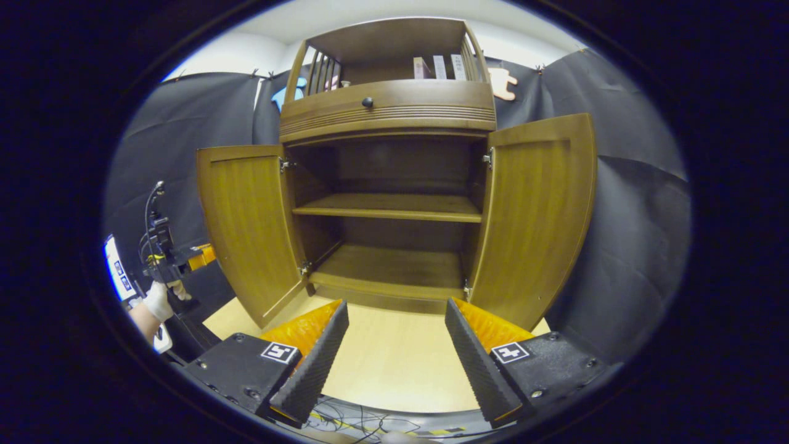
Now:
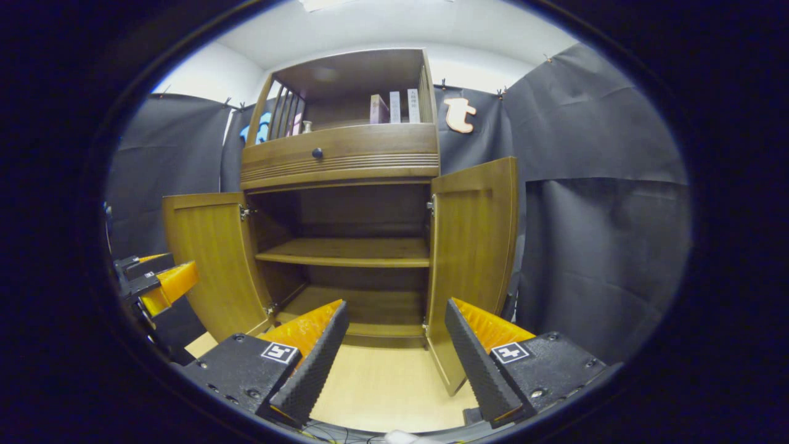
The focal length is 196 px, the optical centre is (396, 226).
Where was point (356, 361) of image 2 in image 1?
[390, 326]
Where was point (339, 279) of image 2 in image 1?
[378, 236]
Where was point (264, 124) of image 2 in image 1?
[298, 87]
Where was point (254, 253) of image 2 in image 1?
[292, 207]
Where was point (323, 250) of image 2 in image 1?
[367, 203]
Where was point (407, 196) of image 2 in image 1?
[453, 155]
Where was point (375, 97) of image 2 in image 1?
[418, 59]
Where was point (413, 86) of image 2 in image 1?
[456, 52]
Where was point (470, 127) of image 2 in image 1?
[512, 95]
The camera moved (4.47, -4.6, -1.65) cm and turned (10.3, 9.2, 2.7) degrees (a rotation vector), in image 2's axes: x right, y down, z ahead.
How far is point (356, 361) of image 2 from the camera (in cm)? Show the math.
Same point in image 1: (390, 326)
Lens distortion: too large to triangulate
Estimated depth ≈ 46.2 cm
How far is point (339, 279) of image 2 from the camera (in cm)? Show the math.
Same point in image 1: (378, 236)
Lens distortion: too large to triangulate
Estimated depth ≈ 77.3 cm
